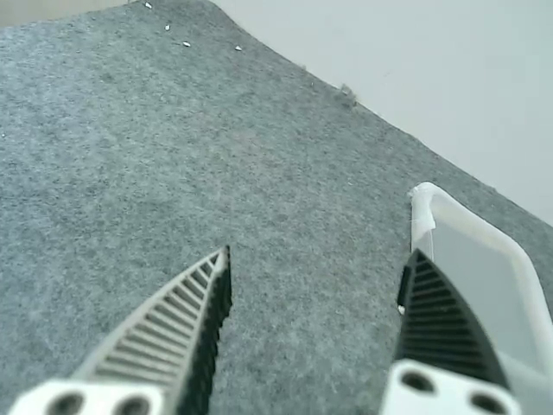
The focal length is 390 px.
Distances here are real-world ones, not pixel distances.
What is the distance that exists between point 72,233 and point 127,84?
191 mm

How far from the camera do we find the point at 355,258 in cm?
32.1

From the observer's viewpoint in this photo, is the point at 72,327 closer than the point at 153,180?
Yes

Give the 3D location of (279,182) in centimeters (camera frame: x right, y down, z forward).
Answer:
(0.2, -2.5, 36.0)

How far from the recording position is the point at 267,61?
0.514m

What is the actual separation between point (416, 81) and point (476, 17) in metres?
0.093

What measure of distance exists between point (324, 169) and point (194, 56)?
8.61 inches

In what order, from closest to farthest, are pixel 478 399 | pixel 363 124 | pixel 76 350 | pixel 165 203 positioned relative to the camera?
pixel 478 399, pixel 76 350, pixel 165 203, pixel 363 124

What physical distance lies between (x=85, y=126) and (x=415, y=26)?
1.245 ft

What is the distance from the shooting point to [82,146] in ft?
1.049

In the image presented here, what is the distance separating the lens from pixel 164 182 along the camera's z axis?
1.045 feet

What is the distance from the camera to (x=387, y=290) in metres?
0.306

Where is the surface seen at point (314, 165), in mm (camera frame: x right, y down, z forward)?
(38, -44, 391)

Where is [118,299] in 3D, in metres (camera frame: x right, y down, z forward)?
(-0.098, 0.056, 0.242)

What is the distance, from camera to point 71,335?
22.1 cm

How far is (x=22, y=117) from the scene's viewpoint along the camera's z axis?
0.323 meters

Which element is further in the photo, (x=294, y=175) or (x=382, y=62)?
(x=382, y=62)

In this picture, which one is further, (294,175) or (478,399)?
(294,175)

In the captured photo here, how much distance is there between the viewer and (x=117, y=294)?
0.244 metres

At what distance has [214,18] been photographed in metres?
0.553

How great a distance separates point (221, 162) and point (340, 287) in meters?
0.154

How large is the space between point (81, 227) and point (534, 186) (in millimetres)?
476

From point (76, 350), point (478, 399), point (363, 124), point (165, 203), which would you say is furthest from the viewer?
point (363, 124)
